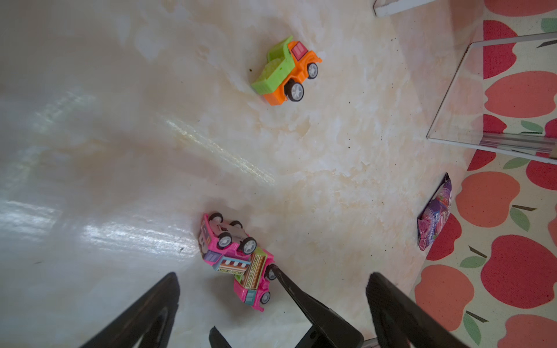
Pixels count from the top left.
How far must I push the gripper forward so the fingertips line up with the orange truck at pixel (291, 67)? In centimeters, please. ~9.7 cm
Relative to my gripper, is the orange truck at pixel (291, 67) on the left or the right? Right
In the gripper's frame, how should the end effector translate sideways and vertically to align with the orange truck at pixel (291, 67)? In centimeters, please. 1.4 cm to the right; 8.7 cm up
